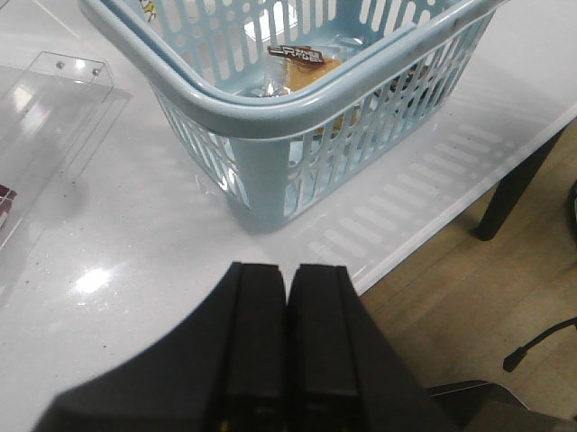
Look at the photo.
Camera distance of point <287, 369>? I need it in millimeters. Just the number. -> 83
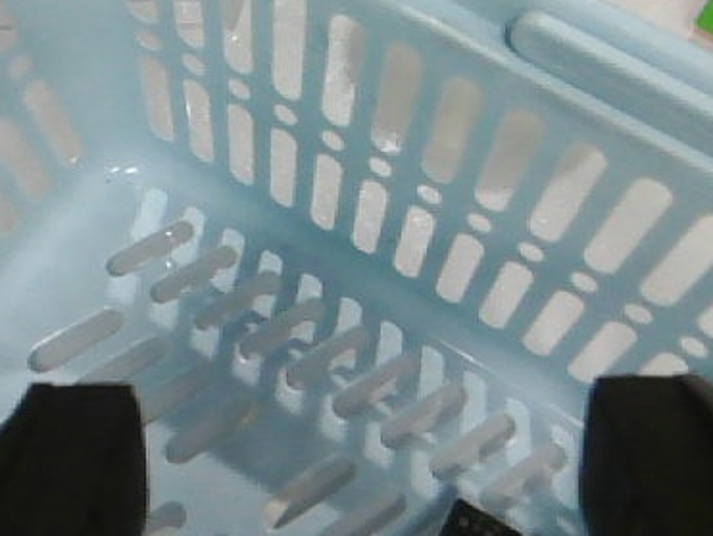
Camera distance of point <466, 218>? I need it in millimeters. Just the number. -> 309
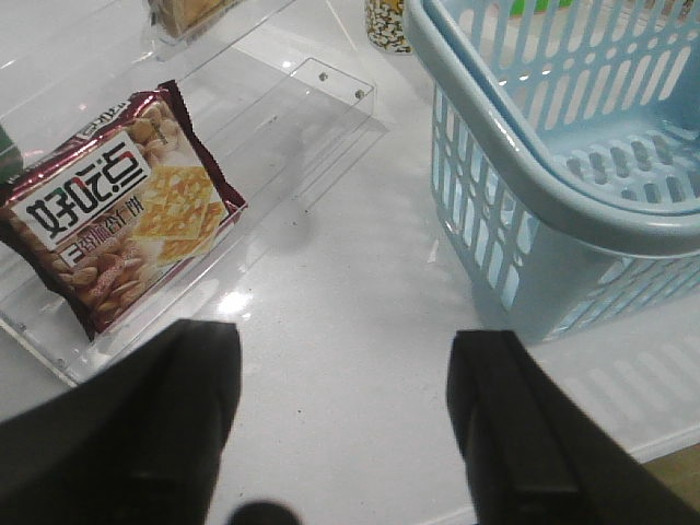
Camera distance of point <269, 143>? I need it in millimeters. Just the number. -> 504
